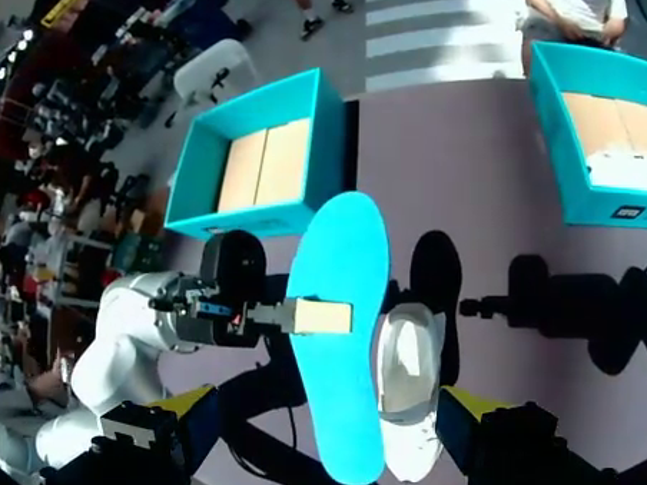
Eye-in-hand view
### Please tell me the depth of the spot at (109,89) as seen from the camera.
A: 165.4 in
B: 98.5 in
B

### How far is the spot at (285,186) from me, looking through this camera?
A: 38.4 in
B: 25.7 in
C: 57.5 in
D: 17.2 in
B

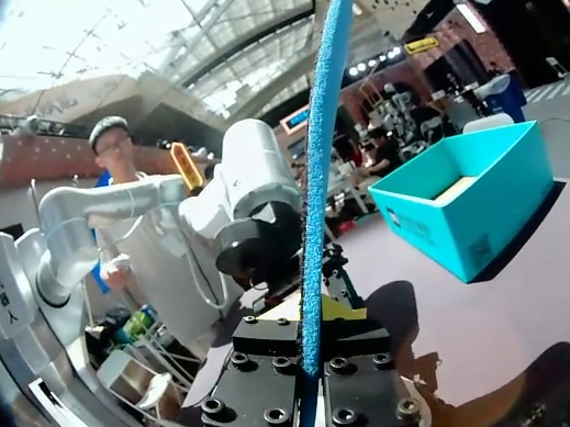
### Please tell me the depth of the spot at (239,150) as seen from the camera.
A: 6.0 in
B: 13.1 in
B

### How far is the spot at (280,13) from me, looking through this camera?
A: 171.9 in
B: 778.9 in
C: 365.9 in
A

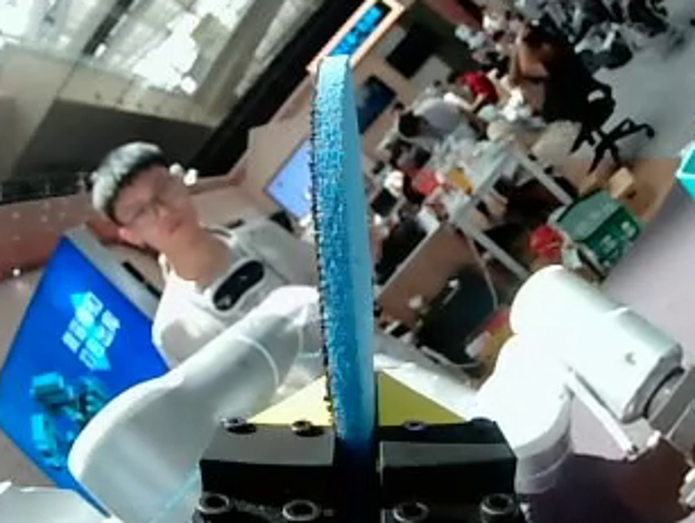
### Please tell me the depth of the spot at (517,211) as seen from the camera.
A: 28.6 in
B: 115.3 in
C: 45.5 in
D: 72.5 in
B

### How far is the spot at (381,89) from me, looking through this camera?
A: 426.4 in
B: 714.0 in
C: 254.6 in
C

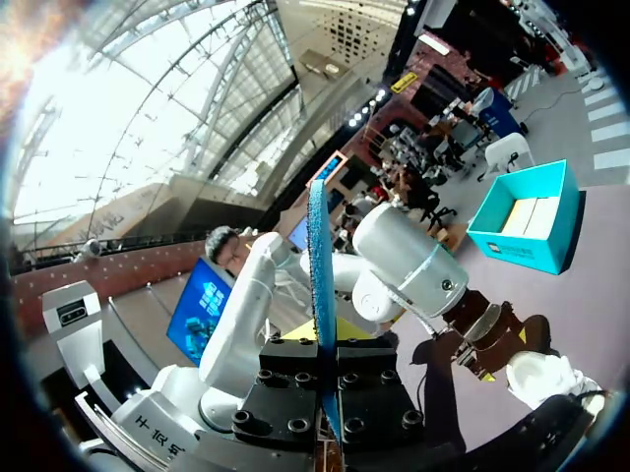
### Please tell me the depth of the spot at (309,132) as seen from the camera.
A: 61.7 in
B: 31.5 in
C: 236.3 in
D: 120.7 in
C

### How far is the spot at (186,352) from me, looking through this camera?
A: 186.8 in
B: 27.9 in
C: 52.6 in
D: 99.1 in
C

